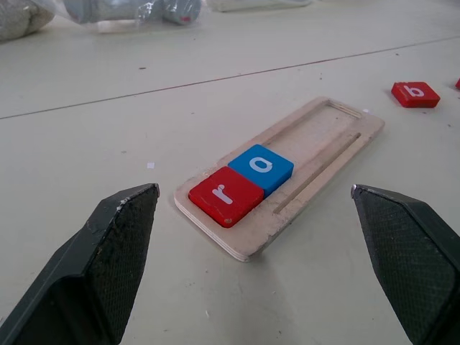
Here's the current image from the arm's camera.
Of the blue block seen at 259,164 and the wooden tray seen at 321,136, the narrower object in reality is the blue block.
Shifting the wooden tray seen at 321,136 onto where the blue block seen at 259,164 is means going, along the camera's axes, 1.9 in left, 0.9 in down and 1.3 in back.
